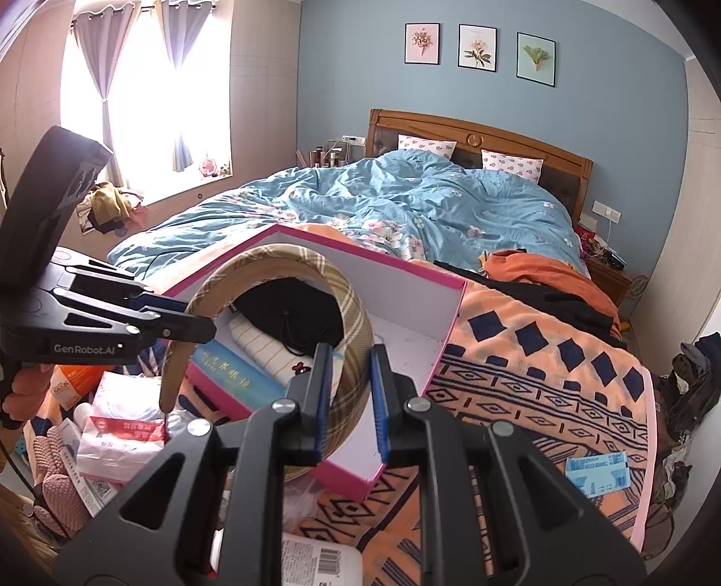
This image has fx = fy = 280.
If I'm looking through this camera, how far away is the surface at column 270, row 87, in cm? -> Its depth is about 210.9 cm.
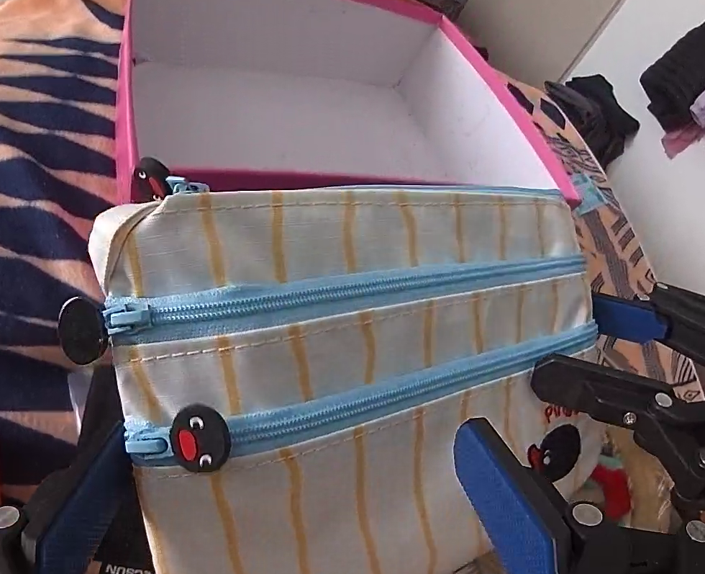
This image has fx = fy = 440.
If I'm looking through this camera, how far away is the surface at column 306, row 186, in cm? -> Its depth is about 18.8 cm.
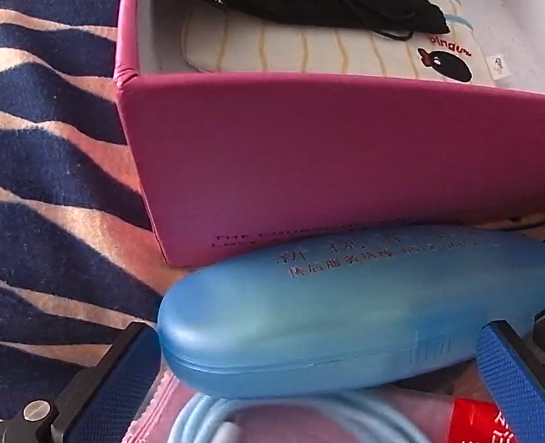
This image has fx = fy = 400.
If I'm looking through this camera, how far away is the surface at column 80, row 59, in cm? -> Its depth is about 18.5 cm.
